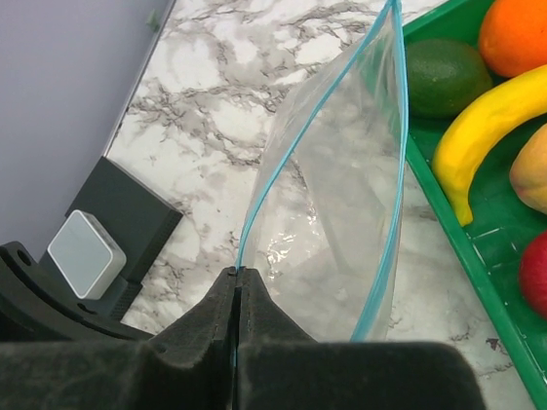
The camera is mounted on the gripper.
Should the hand be moved left or right to match up with the food @ (538, 92)? Answer in a sentence.
Answer:
To reach the food @ (538, 92), the hand has to go right.
Does the green tray @ (488, 245) lie closer than 20cm to the tips of the claw?
Answer:
no
Robot, how far forward along the gripper's pointing direction is the red apple @ (542, 277) from your fingertips, in cm? Answer in a sentence.
Answer:
Moving straight along its axis, the tool tip reaches the level of the red apple @ (542, 277) after 5.1cm.
To get my fingers lined up with the red apple @ (542, 277), which way and how far do I move sideways, in cm? Answer in a sentence.
Answer:
Relative to the jaws, the side-to-side position of the red apple @ (542, 277) is 19.0cm to the right.
